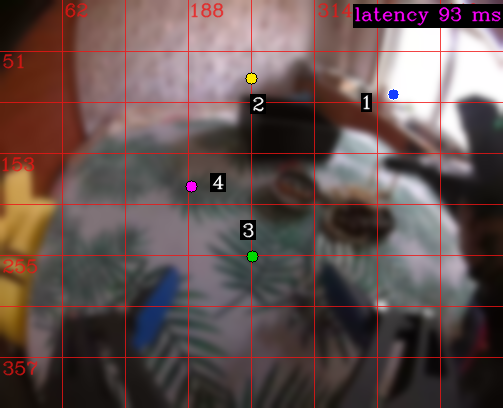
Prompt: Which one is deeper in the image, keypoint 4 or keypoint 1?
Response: Keypoint 1.

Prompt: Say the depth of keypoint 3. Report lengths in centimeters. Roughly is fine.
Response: ~15 cm.

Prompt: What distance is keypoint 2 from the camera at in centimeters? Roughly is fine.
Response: ~172 cm.

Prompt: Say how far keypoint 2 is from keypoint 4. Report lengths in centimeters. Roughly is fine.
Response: ~209 cm.

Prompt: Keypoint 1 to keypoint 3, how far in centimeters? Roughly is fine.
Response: ~198 cm.

